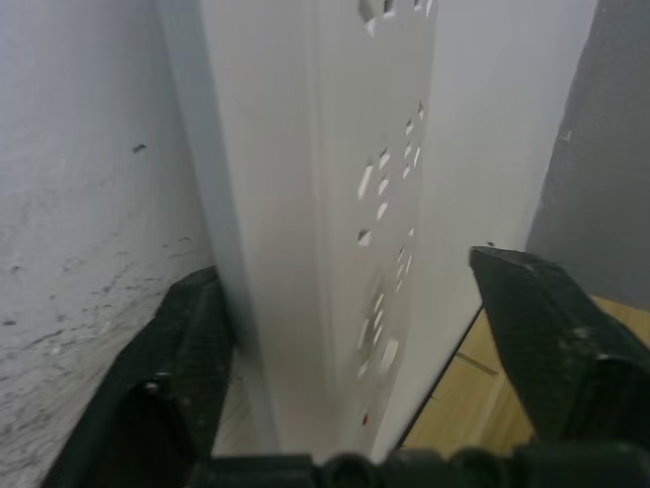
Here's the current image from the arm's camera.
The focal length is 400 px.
Query: please estimate depth for point x=580, y=343
Result: 6.2 cm from the camera.
Query: What's the depth of point x=279, y=43 in this frame?
Result: It's roughly 6.4 cm from the lens.
Query: Is point x=240, y=357 nearer the camera than point x=214, y=128, or is it the reverse?
Result: Point x=214, y=128 sits closer.
